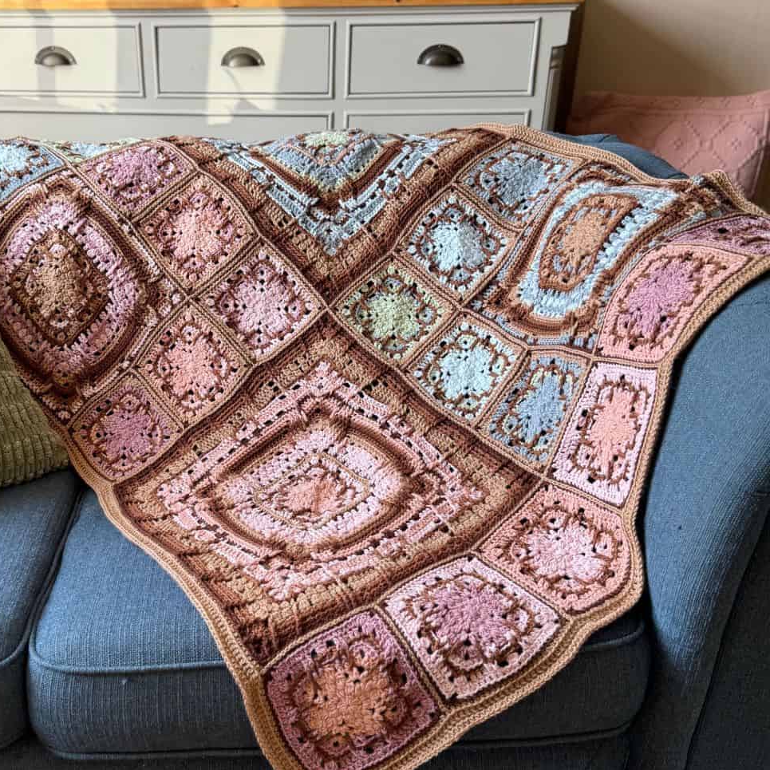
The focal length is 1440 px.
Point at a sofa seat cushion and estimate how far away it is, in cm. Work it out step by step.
Pixel: (187, 689)
Edges: (33, 649), (641, 700)
Size in the image = sqrt((641 - 33)^2 + (700 - 649)^2) = 610 px
Physical size ≈ 70.8 cm
Distance from the camera = focal length * physical size / size in the image = 1440 * 70.8 / 610 = 167.1 cm
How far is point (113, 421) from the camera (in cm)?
195.5
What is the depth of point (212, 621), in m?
1.679
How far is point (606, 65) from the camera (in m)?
2.801
